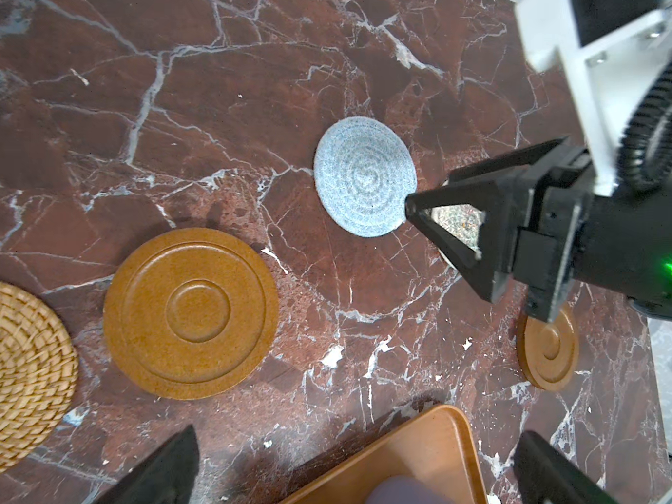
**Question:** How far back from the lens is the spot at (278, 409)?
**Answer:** 25.7 centimetres

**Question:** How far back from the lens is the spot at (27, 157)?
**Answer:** 21.4 centimetres

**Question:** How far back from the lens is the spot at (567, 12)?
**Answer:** 13.4 centimetres

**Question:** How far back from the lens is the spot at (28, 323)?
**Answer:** 20.1 centimetres

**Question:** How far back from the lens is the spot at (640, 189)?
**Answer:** 13.7 centimetres

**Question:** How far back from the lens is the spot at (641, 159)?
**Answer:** 12.6 centimetres

